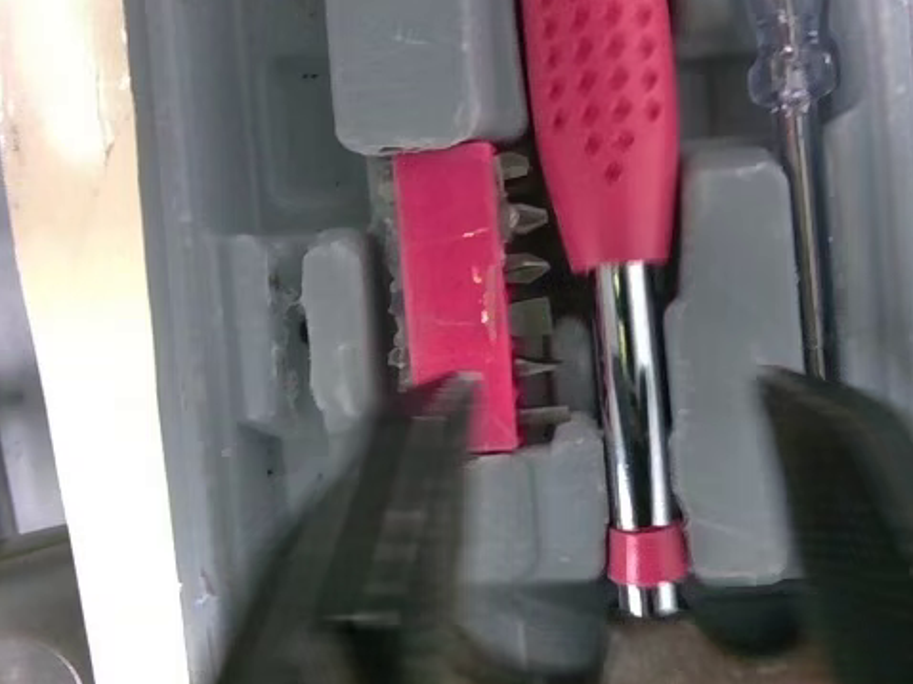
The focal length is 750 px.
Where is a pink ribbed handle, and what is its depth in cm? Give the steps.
Location: (600, 48)
Opposite edges: (529, 83), (674, 68)
Apparent size = √((674 − 529)² + (83 − 68)²) = 146 px
True size ≈ 2.1 cm
Depth = focal length × true size / apparent size = 750 × 2.1 / 146 = 10.8 cm
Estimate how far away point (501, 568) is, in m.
0.118
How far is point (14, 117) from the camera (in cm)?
12.9
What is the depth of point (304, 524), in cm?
6.8
